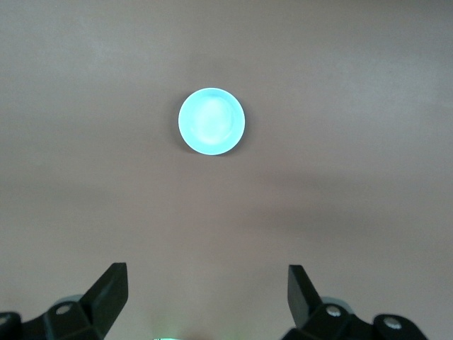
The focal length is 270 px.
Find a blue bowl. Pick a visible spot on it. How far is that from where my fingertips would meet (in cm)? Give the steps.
Where the fingertips would meet: at (210, 270), depth ≈ 16.4 cm
Blue bowl: at (211, 122), depth ≈ 53.5 cm
Ahead = object depth - fingertip depth = 53.5 - 16.4 = 37.1 cm
Right of the fingertips ≈ -2.2 cm
Down from the fingertips ≈ -15.5 cm
Total distance = √(ahead² + right² + down²) = √(37.1² + (-2.2)² + (-15.5)²) = 40.3 cm
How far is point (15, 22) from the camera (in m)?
0.479
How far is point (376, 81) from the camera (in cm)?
53.3
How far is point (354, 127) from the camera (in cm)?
55.3
